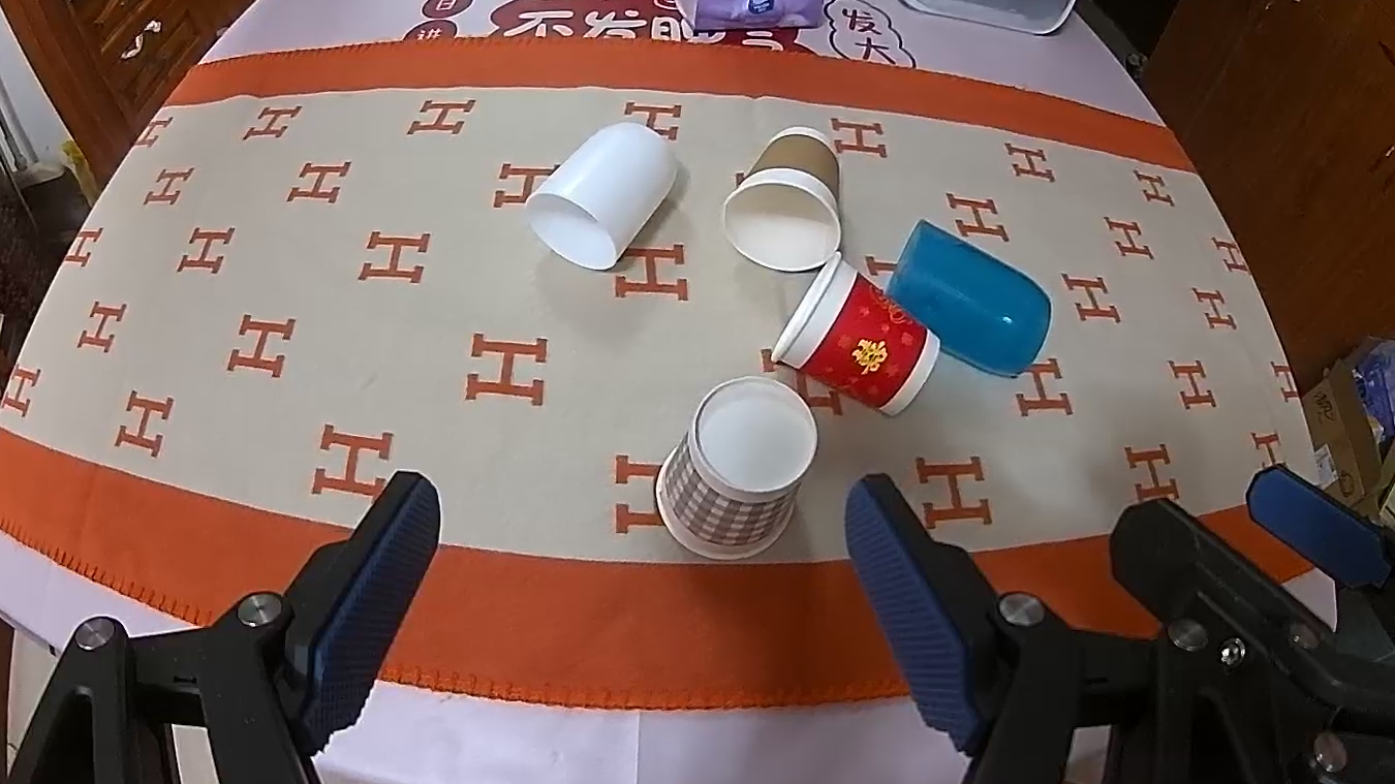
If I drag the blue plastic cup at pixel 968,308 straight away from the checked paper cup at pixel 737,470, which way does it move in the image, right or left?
Right.
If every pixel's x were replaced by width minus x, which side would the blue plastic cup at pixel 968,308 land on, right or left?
Left.
